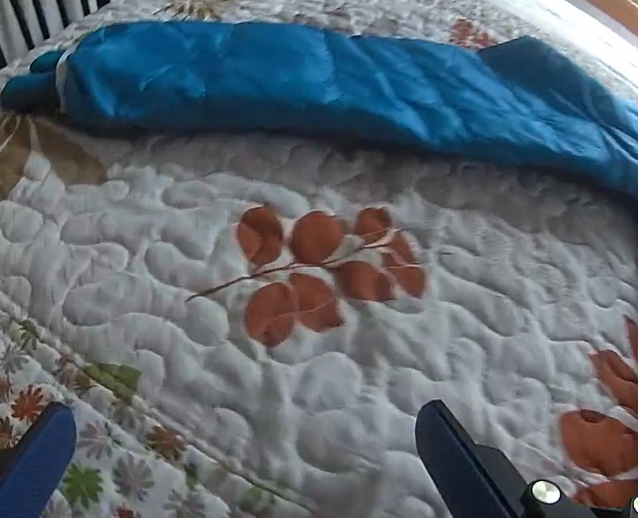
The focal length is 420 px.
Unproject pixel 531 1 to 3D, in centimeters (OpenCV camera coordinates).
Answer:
(44.2, -50.9, 62.4)

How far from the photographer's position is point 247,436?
117 mm

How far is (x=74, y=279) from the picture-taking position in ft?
0.453

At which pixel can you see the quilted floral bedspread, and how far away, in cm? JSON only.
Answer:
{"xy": [245, 336], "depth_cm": 13.7}

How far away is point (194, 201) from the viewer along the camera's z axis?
6.64 inches

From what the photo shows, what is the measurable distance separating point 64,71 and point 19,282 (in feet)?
0.422

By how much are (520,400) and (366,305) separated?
71mm

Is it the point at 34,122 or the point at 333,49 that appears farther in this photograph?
the point at 333,49

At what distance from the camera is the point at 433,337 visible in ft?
0.483

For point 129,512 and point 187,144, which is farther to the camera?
point 187,144

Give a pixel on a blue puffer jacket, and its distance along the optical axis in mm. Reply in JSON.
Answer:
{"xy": [380, 80], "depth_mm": 214}

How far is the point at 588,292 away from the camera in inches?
7.00

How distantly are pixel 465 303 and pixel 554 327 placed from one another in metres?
0.048

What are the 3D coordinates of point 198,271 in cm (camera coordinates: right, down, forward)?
(-4.4, 0.4, 14.9)

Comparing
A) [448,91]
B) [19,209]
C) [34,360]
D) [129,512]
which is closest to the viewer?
[129,512]

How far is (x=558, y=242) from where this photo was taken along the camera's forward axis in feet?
0.635

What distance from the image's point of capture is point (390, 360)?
139 mm

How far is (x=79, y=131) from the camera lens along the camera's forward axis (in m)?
0.188

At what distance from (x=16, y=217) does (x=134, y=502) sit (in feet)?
0.440

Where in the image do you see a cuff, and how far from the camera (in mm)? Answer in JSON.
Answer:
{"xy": [33, 83], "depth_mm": 184}
